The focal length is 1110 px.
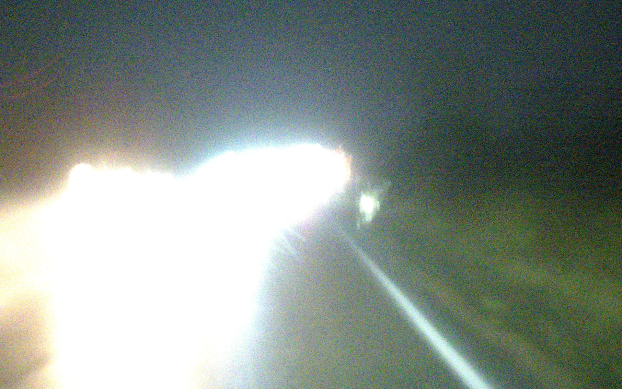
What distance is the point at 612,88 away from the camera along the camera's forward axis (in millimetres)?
19621

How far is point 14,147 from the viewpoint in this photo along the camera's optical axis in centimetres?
3728

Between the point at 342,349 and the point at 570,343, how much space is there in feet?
8.03

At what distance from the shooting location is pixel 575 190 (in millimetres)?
21650

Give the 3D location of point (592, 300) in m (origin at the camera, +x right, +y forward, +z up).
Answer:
(3.93, 15.40, -1.51)

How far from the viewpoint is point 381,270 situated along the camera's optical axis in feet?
58.8

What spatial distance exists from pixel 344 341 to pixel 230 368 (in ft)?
5.82

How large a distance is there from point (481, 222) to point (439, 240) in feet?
13.3

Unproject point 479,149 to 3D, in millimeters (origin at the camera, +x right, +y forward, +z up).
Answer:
(5765, 37505, 1376)

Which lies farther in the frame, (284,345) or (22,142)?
(22,142)

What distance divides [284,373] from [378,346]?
1.53 m

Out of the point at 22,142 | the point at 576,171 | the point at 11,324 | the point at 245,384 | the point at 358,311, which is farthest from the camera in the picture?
the point at 22,142

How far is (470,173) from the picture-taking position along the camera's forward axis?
107ft

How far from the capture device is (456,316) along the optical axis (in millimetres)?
12387

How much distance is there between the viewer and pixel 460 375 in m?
9.13

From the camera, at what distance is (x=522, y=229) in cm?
2678

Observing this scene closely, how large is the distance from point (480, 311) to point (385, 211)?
22.9 meters

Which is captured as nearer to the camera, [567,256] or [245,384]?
[245,384]

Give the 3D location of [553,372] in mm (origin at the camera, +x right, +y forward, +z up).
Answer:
(1899, 8636, -1407)

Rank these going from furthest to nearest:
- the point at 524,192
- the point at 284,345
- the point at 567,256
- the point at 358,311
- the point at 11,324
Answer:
1. the point at 524,192
2. the point at 567,256
3. the point at 358,311
4. the point at 11,324
5. the point at 284,345

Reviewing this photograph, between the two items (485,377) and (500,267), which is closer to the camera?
(485,377)

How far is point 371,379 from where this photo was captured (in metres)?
8.59

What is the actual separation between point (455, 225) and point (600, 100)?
15.8 meters
